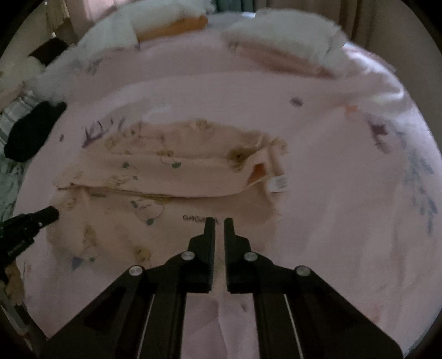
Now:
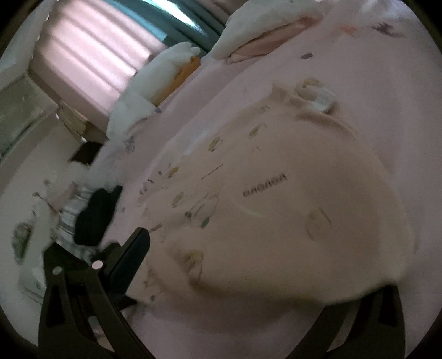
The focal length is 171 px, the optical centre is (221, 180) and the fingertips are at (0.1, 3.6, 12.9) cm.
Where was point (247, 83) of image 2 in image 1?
[231, 88]
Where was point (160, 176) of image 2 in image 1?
[111, 126]
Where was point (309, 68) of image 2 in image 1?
[289, 118]
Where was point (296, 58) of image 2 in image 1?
[287, 97]
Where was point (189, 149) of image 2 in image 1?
[147, 116]
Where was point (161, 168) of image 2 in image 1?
[115, 117]
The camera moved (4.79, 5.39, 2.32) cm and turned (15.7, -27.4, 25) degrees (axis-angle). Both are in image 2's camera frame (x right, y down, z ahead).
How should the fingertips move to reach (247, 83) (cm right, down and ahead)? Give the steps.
In image 1: (231, 88)
Lens distortion: too large to triangulate
Depth by eye ~ 25.0 cm
Right of the camera ~ 4.3 cm
Down from the camera ~ -16.2 cm
From the fingertips = (right, down, depth) - fingertips = (4.3, -16.2, 25.0) - (0.1, 3.6, 12.9) = (4.2, -19.8, 12.1) cm
Between the fingers? no
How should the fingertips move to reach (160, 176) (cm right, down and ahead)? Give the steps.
In image 1: (111, 126)
Lens distortion: too large to triangulate
Depth by eye ~ 31.1 cm
Right of the camera ~ -11.7 cm
Down from the camera ~ -0.8 cm
From the fingertips = (right, down, depth) - fingertips = (-11.7, -0.8, 31.1) - (0.1, 3.6, 12.9) = (-11.8, -4.4, 18.2) cm
Between the fingers? no
